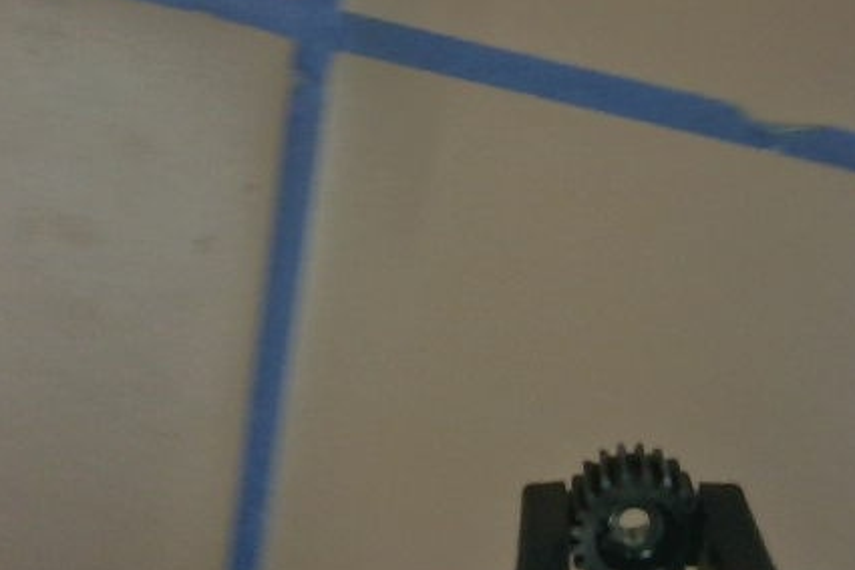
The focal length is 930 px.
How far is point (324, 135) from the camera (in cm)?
24.1
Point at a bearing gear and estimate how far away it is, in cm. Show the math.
Position in the image: (632, 498)
Opposite edges: (574, 520), (695, 520)
Size in the image = 695 - 574 = 121 px
Physical size ≈ 1.9 cm
Distance = focal length · physical size / size in the image = 930 · 1.9 / 121 = 14.6 cm
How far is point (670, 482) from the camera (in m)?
0.150
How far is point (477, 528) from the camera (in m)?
0.268
